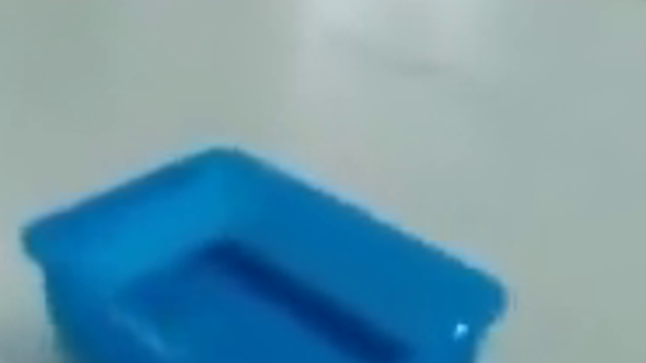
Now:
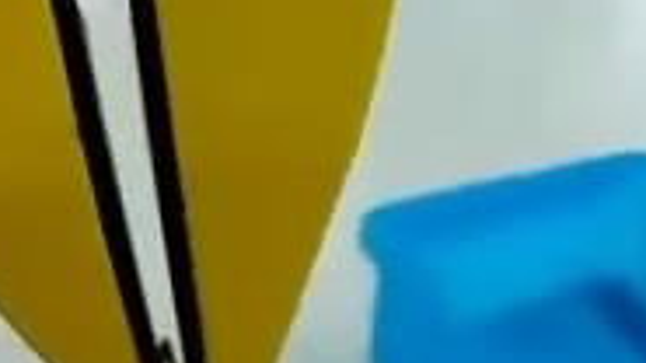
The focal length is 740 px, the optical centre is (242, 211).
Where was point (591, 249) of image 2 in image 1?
[199, 222]
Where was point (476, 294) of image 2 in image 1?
[117, 269]
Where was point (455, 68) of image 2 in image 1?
[101, 112]
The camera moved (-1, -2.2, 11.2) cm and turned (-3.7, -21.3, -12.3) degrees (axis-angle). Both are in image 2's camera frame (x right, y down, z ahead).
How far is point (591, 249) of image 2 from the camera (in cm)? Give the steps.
Same point in image 1: (199, 222)
Lens distortion: too large to triangulate
Depth ≈ 24.9 cm
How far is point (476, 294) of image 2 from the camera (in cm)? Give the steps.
Same point in image 1: (117, 269)
Lens distortion: too large to triangulate
Depth ≈ 23.8 cm
